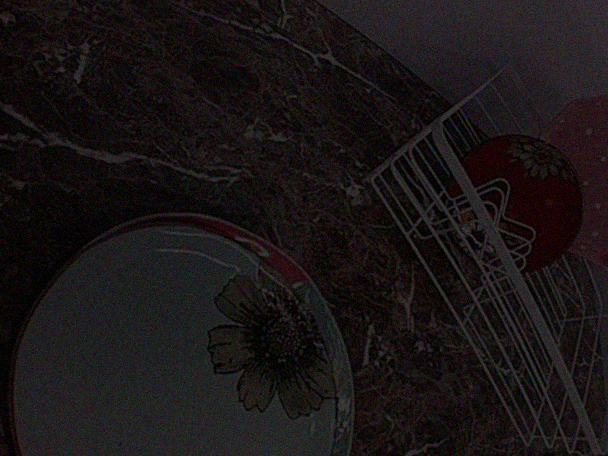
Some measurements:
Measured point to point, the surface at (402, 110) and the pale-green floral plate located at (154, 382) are 43.2 centimetres apart.
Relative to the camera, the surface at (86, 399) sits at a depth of 19.7 centimetres.
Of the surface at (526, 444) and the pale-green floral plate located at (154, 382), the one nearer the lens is the pale-green floral plate located at (154, 382).
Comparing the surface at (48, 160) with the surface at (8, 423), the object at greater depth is the surface at (48, 160).
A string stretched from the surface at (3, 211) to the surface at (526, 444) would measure 59.6 centimetres.
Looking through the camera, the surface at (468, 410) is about 43.3 centimetres away.
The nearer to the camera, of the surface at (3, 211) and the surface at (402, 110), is the surface at (3, 211).
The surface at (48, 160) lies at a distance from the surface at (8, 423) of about 16.5 centimetres.
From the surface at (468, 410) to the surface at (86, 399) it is 38.2 centimetres.
